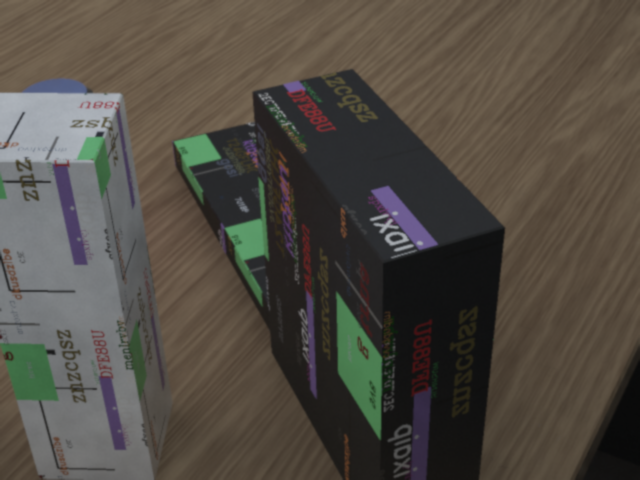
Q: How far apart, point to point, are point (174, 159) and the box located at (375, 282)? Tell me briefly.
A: Roughly 43.9 cm.
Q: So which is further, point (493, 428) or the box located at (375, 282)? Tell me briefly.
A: Point (493, 428) is more distant.
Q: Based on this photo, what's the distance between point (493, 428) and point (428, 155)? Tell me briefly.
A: 20.3 cm
